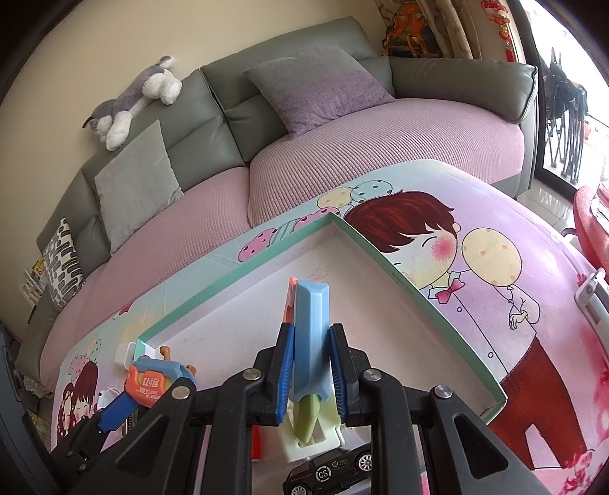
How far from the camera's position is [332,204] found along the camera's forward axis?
309 millimetres

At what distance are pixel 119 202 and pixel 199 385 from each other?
83.7 centimetres

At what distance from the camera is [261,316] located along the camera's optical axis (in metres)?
0.223

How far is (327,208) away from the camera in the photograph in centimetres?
30.5

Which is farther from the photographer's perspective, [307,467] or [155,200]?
[155,200]

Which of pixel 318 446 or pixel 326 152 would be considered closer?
pixel 318 446

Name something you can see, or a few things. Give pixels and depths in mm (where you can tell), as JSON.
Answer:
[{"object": "small knife", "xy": [310, 335], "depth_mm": 109}, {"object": "black toy car", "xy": [331, 472]}]

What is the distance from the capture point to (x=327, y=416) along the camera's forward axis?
11.7cm

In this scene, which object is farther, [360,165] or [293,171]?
[293,171]

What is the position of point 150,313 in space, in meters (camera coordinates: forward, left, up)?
(0.309, 0.254, -0.072)

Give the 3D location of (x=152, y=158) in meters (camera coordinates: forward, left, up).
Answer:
(0.654, 0.578, 0.407)

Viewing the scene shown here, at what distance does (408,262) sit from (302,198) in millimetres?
257

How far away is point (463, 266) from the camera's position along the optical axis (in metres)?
0.167

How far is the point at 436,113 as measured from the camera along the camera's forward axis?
0.448m

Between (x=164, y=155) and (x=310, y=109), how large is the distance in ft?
1.825

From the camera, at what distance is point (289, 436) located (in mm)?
111

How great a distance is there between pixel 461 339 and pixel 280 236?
0.244m

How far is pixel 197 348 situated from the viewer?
225 mm
